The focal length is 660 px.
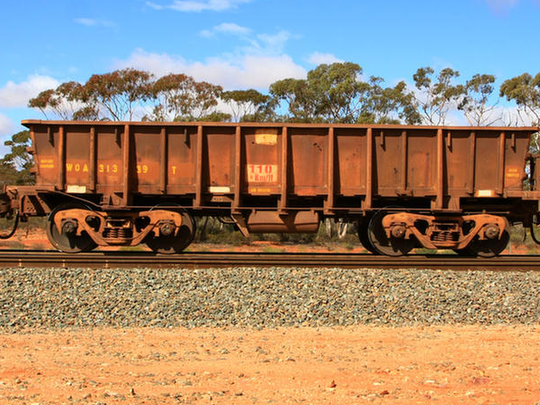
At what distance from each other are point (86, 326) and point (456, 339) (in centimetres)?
472

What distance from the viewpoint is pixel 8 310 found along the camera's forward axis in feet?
29.8

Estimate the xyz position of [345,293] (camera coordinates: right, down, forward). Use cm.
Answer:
(112, 135, 984)

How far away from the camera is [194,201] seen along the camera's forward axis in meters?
13.8

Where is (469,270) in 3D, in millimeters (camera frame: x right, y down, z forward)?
(3563, 1219, 11848)

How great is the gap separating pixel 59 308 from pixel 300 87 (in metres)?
33.5

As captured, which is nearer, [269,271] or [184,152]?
[269,271]

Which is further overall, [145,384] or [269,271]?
[269,271]

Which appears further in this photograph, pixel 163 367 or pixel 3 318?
pixel 3 318

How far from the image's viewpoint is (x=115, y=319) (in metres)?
8.94

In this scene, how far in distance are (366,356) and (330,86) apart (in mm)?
34547

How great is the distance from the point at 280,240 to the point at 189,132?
42.6ft

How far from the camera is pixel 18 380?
6.36 metres

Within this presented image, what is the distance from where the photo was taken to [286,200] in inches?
548

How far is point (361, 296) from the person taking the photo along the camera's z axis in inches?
384

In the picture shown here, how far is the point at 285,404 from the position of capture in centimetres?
586

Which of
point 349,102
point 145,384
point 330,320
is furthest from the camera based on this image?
point 349,102

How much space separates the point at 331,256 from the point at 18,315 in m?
6.24

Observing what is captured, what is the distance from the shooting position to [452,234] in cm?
1380

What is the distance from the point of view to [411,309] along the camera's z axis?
9.41 m

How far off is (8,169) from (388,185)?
31746 mm

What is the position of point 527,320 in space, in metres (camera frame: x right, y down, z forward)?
(3.57, 1.64, 9.20)

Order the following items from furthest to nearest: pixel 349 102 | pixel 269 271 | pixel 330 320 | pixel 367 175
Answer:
pixel 349 102
pixel 367 175
pixel 269 271
pixel 330 320
